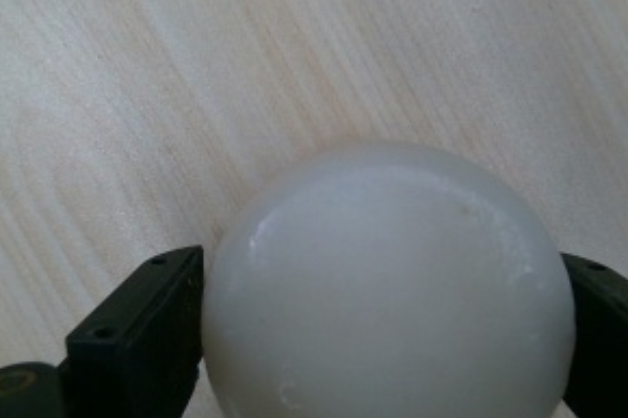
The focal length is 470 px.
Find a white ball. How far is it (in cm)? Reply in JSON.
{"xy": [388, 321], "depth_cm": 7.0}
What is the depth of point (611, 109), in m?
0.108
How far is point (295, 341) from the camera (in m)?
0.070
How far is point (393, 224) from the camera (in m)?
0.070
